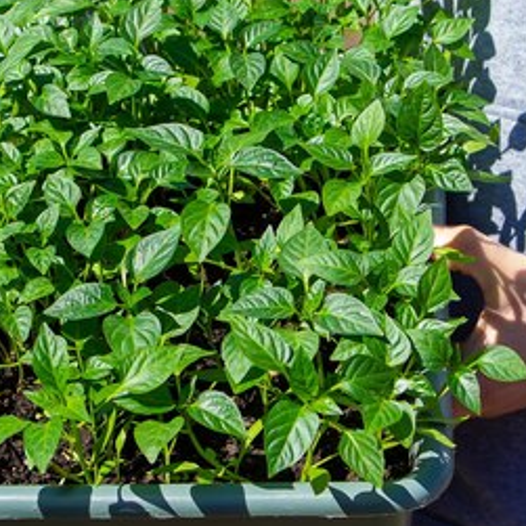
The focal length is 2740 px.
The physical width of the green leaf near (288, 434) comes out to 19 mm.
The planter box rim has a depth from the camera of 994 mm.
